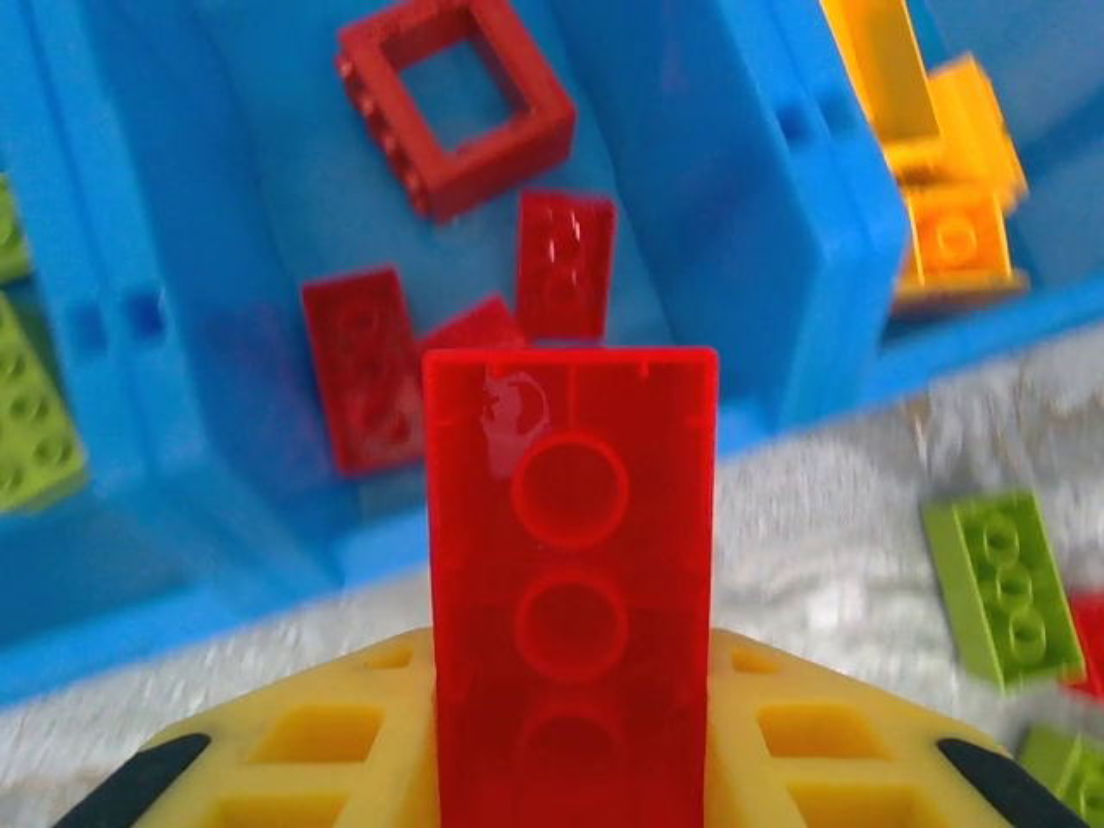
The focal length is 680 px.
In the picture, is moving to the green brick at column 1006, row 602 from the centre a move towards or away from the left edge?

Away from.

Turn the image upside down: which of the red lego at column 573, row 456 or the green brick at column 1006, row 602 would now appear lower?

The red lego.

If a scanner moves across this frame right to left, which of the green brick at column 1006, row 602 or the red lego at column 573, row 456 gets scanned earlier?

The green brick.

